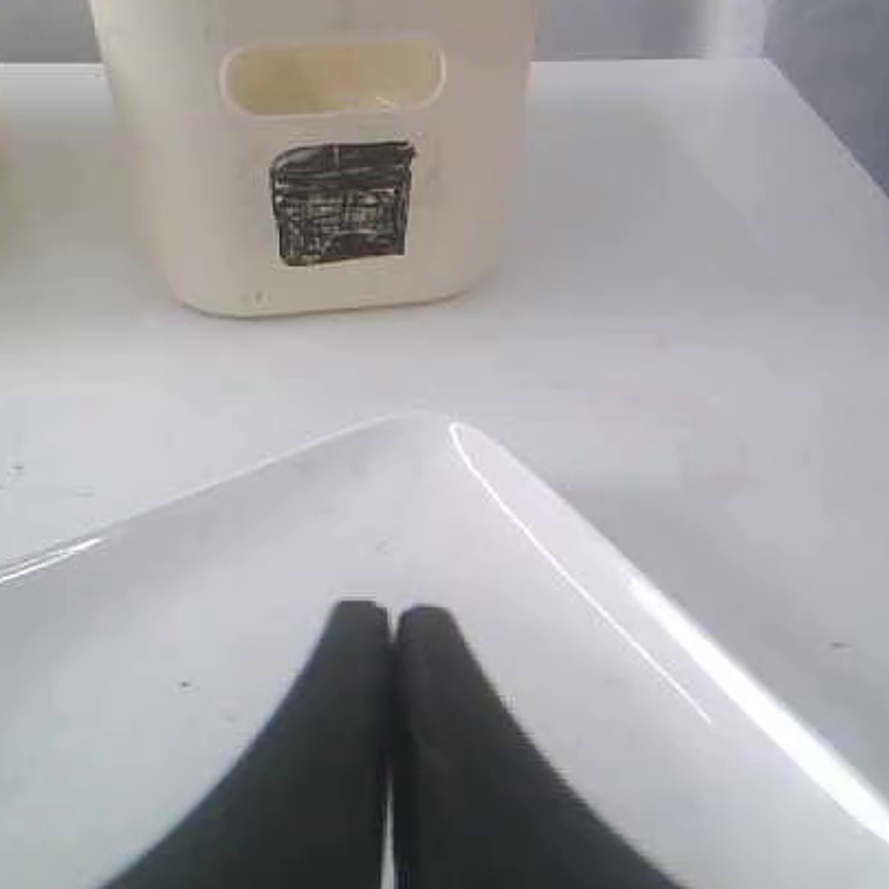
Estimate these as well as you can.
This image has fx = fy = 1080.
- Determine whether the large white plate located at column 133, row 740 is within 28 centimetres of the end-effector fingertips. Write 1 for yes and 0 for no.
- 1
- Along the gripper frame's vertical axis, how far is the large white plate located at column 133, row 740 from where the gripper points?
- down 12.5 centimetres
